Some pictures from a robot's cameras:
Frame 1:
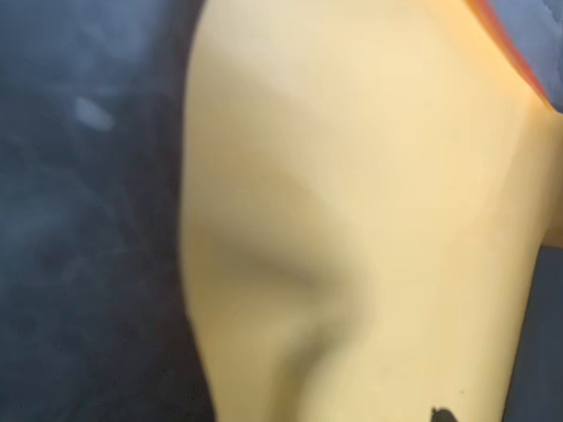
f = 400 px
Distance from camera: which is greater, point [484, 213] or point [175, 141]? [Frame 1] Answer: Point [484, 213]
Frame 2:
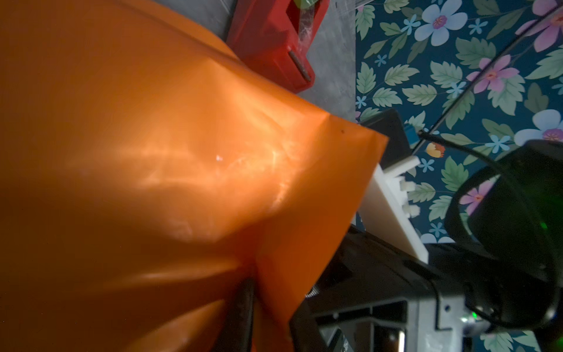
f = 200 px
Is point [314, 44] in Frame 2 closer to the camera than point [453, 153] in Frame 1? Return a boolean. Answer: False
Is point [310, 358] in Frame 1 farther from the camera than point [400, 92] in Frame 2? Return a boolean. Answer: False
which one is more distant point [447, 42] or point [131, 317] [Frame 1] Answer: Point [447, 42]
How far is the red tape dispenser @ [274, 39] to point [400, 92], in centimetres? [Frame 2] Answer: Approx. 51.2 centimeters
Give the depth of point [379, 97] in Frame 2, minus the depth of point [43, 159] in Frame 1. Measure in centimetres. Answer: 46.9 centimeters
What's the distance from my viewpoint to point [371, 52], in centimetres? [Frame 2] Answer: Approx. 53.9 centimeters
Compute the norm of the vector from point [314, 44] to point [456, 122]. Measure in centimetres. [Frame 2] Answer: Approx. 39.1 centimeters
